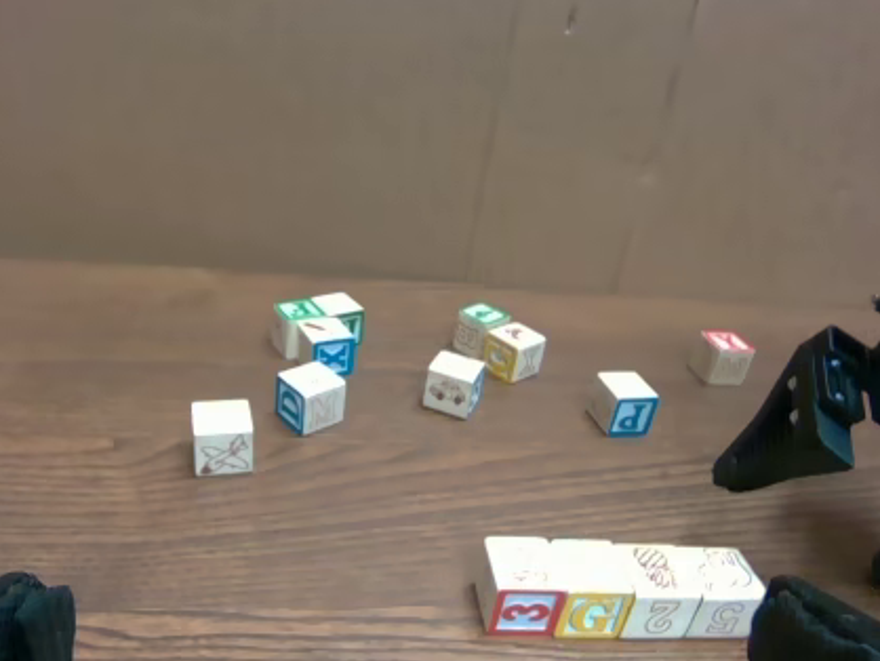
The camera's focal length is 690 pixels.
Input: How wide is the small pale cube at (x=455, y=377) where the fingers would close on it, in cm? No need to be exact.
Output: 3 cm
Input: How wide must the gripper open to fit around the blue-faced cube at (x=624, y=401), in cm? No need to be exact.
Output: 4 cm
